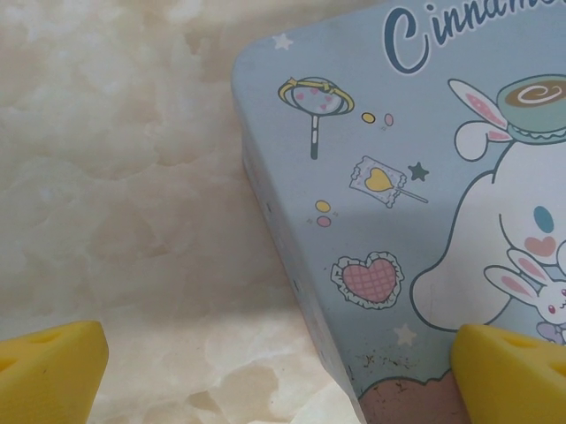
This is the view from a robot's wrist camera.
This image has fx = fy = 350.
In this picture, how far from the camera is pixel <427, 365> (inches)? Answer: Approx. 3.8 inches.
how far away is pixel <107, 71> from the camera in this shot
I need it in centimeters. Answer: Approx. 17.9 centimeters.
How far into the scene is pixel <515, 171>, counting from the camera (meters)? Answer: Approx. 0.108 meters.
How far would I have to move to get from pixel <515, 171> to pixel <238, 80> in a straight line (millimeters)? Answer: Approx. 92 millimeters.
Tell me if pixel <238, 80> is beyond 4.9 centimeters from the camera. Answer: Yes.
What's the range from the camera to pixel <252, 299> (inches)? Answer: Approx. 6.4 inches.
